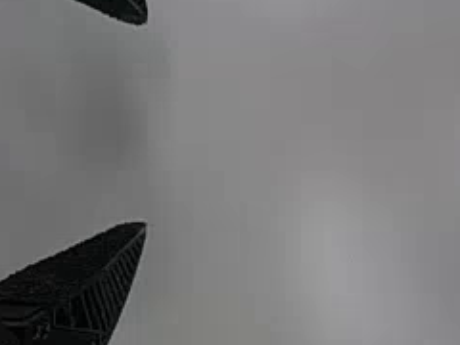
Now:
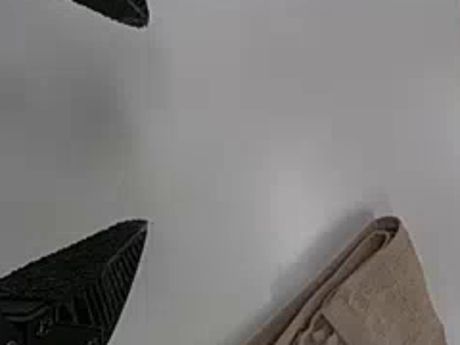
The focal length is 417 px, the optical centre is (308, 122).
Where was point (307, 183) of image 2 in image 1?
[355, 230]
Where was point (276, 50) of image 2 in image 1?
[332, 99]
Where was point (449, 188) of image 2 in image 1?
out of view
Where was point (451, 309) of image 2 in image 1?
out of view
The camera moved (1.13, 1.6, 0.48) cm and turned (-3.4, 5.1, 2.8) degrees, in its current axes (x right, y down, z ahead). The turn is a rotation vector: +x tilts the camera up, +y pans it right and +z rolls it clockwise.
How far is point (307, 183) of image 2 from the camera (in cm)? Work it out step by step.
Same point in image 1: (355, 230)
Lens distortion: small
Without the rotation = (355, 230) rotated by (3.4, -5.1, -2.8) degrees = (322, 202)
Disparity in y = 202 - 183 = 19 px
Pixels from centre = 202 - 122 = 80 px
Depth = (focal length * move down - pixels from centre * move ahead) / disparity = (417 * 1.6 - 80 * 0.48) / 19 = (667.2 - 38.4) / 19 = 628.8 / 19 = 33.1 cm
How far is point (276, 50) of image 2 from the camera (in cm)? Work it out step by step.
Same point in image 1: (332, 99)
Lens distortion: small
Without the rotation = (332, 99) rotated by (3.4, -5.1, -2.8) degrees = (293, 74)
Disparity in y = 74 - 50 = 24 px
Pixels from centre = 74 - 122 = -48 px
Depth = (focal length * move down - pixels from centre * move ahead) / disparity = (417 * 1.6 - (-48) * 0.48) / 24 = (667.2 - (-23.04)) / 24 = 690.24 / 24 = 28.8 cm
